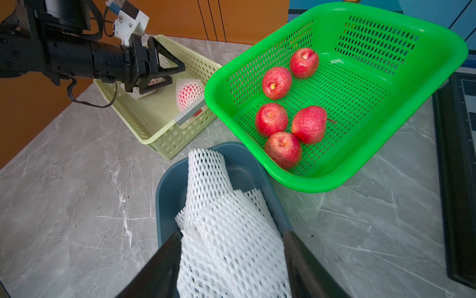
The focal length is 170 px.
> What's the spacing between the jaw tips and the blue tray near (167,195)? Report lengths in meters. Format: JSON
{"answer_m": 0.201}
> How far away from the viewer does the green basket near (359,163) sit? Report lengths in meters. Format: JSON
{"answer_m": 0.190}
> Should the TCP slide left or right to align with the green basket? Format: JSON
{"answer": "right"}
